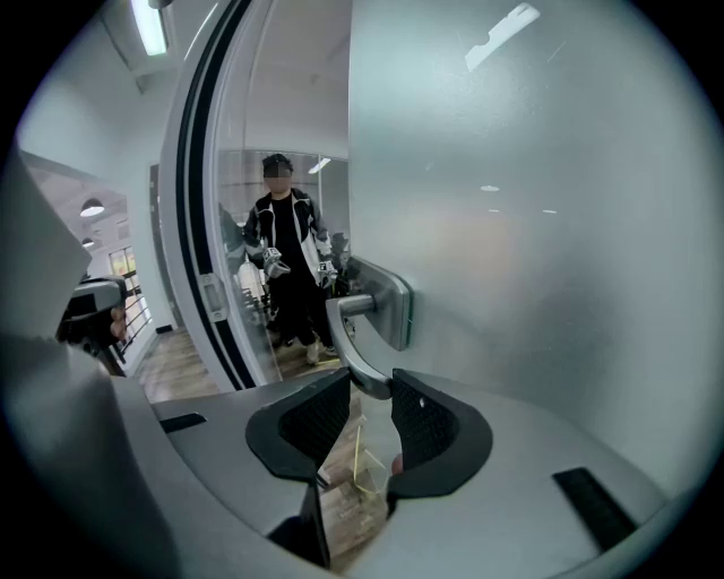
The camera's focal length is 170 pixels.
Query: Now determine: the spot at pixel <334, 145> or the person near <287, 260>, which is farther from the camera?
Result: the spot at pixel <334, 145>
